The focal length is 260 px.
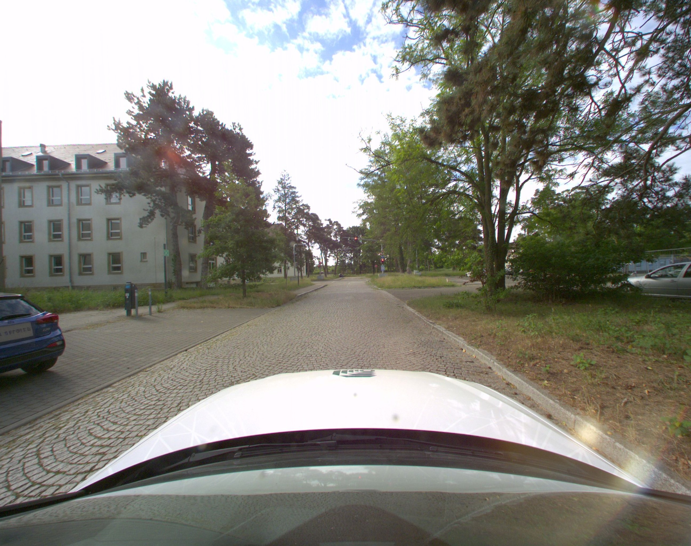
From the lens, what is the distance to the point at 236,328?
8.13 meters

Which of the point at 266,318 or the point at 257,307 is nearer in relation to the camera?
the point at 266,318

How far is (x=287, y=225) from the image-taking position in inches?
2205

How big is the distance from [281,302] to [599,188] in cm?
1323

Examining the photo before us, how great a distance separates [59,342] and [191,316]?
246 inches

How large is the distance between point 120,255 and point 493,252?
32.6 metres

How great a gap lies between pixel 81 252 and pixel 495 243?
3637 cm

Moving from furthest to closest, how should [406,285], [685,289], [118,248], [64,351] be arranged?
[118,248] > [406,285] > [685,289] > [64,351]

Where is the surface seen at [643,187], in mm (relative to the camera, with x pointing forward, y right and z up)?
(6956, 7878, 2218)

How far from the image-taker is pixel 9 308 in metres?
3.97

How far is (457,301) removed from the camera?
887 centimetres

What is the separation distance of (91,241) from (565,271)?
124 ft

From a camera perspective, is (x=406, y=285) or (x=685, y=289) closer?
(x=685, y=289)

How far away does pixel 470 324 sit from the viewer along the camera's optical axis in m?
6.23

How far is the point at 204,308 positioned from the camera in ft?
42.3

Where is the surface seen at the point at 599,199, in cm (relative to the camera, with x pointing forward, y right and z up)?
(740, 712, 204)

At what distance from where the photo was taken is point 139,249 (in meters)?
25.9

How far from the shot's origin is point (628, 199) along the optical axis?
7704 mm

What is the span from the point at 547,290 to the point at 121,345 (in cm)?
1318

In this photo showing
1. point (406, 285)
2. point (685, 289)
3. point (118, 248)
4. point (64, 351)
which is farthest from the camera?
point (118, 248)

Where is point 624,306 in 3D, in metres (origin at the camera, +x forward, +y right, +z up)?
(7.72, 8.19, -1.03)

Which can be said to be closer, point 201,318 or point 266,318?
point 266,318

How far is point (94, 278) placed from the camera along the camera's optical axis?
25983 mm
